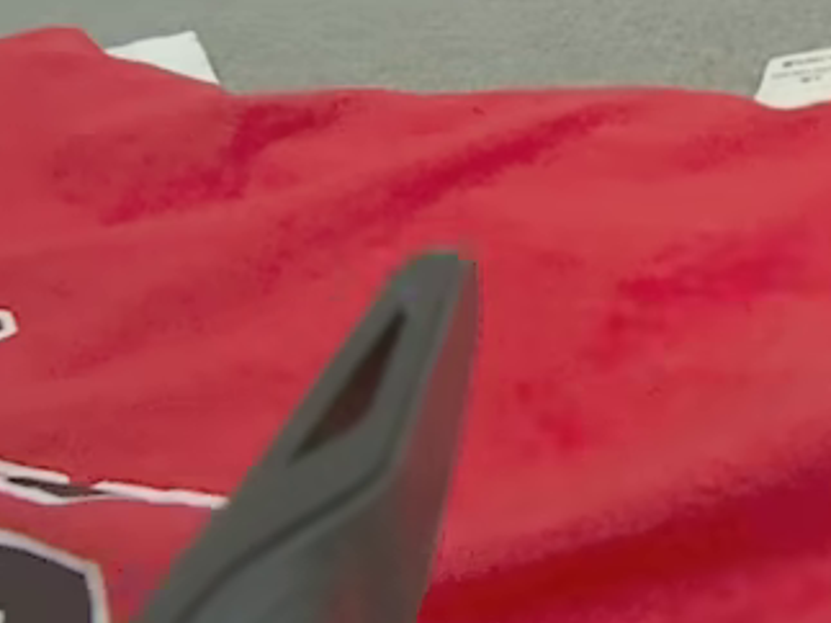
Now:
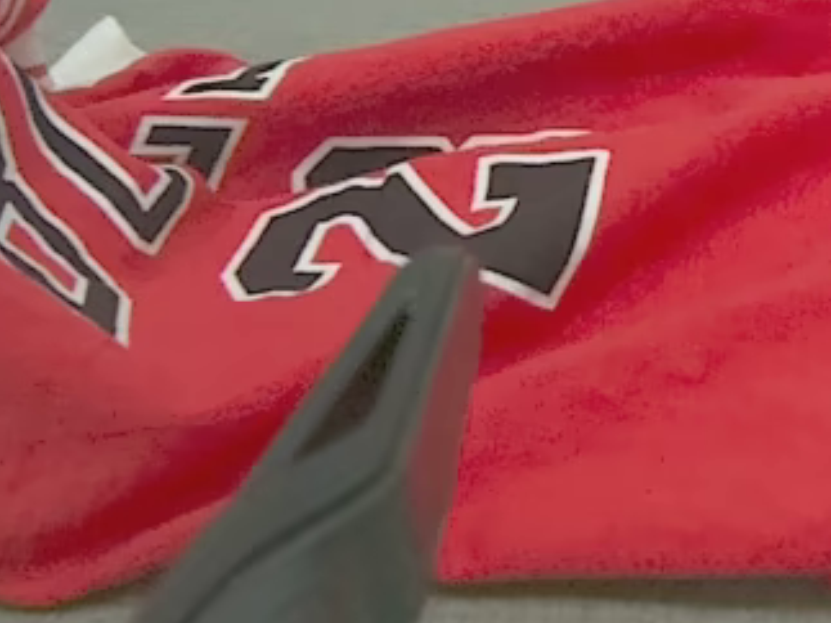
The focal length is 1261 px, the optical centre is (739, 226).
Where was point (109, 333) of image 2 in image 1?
moved
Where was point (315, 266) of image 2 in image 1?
hidden
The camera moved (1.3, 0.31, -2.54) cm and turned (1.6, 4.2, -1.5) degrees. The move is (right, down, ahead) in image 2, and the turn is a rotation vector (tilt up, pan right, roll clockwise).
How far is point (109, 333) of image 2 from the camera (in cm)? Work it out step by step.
Same point in image 1: it moved, so can't triangulate
Depth by eye ≈ 21.3 cm
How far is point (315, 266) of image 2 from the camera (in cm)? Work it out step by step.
Same point in image 1: hidden, so can't triangulate
Depth by eye ≈ 25.4 cm
